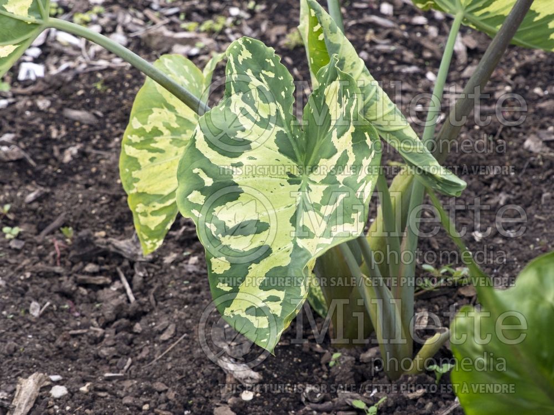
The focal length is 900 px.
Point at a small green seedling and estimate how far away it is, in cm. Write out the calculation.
Pixel: (443, 277)
Edges: (417, 284), (468, 271)
Size in the image = sqrt((468 - 417)^2 + (284 - 271)^2) = 53 px
Physical size ≈ 6.3 cm
Distance = focal length * physical size / size in the image = 900 * 6.3 / 53 = 107.0 cm
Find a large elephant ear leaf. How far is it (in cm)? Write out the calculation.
Pixel: (275, 187)
Edges: (252, 340), (279, 59)
Size in the image = sqrt((279 - 252)^2 + (340 - 59)^2) = 282 px
Physical size ≈ 25.5 cm
Distance = focal length * physical size / size in the image = 900 * 25.5 / 282 = 81.4 cm
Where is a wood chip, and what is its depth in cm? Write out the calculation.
Pixel: (80, 116)
Edges: (62, 111), (97, 120)
Size in the image = sqrt((97 - 62)^2 + (120 - 111)^2) = 36 px
Physical size ≈ 5.6 cm
Distance = focal length * physical size / size in the image = 900 * 5.6 / 36 = 140.0 cm
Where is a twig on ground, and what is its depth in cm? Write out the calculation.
Pixel: (167, 350)
Edges: (144, 367), (186, 333)
Size in the image = sqrt((186 - 144)^2 + (367 - 333)^2) = 54 px
Physical size ≈ 6.2 cm
Distance = focal length * physical size / size in the image = 900 * 6.2 / 54 = 103.3 cm
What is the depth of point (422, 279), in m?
1.098
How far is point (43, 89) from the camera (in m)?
1.429
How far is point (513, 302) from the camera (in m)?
0.649
